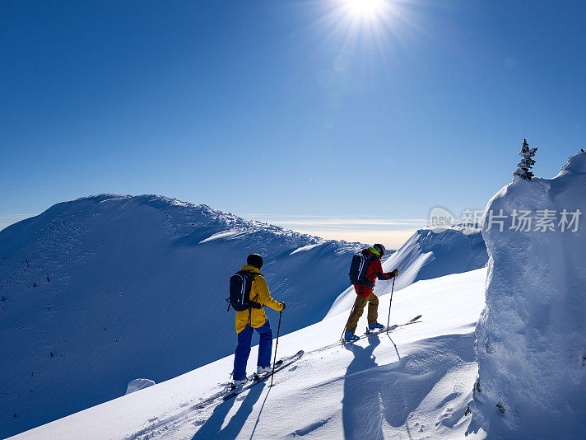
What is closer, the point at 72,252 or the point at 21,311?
the point at 21,311

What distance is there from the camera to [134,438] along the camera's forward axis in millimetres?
4185

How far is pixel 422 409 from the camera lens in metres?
3.74

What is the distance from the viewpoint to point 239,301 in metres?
5.35

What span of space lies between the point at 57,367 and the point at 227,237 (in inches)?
806

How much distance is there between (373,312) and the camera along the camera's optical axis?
737 cm

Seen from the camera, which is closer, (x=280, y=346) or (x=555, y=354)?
(x=555, y=354)

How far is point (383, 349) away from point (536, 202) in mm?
3189

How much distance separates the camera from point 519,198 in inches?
142

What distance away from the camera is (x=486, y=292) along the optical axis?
3.65 metres

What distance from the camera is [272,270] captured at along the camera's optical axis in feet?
105

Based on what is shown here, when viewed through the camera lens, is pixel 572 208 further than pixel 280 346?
No

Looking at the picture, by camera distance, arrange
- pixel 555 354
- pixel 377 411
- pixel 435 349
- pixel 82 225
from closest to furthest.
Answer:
pixel 555 354
pixel 377 411
pixel 435 349
pixel 82 225

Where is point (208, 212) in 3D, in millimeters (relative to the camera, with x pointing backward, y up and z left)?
(-45302, 1089, 12389)

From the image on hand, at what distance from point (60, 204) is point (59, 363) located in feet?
108

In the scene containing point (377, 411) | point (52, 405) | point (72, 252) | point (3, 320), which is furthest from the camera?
point (72, 252)

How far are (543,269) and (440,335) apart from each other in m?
2.15

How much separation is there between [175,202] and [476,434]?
154 feet

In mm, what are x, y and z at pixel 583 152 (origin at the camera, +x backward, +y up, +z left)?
(-3770, 789, -3381)

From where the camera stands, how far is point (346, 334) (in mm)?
6742

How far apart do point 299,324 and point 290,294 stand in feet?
14.3

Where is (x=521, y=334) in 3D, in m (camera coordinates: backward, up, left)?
(-3.30, -1.19, -2.35)

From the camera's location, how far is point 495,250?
365cm
